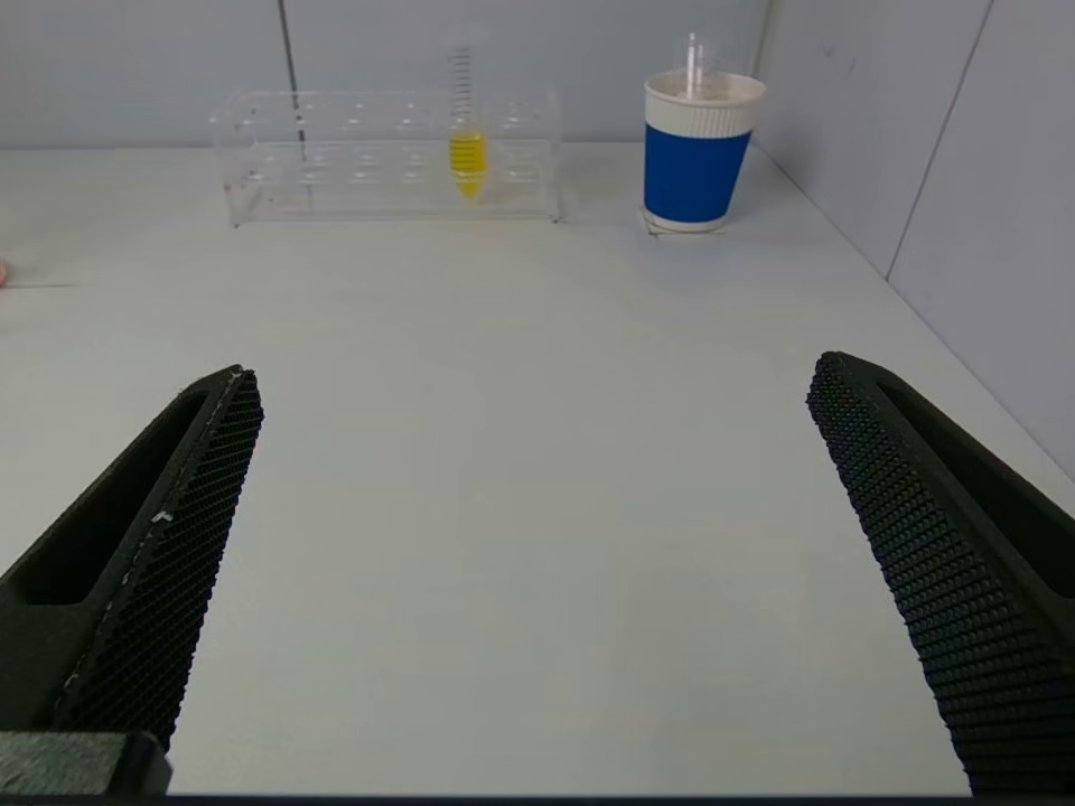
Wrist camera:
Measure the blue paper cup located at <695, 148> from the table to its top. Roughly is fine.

around 9 centimeters

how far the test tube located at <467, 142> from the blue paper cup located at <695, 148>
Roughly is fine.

around 15 centimeters

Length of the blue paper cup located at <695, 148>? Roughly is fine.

around 9 centimeters

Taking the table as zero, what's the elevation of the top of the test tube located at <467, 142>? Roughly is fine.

around 7 centimeters

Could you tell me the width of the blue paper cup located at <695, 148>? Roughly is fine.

around 6 centimeters

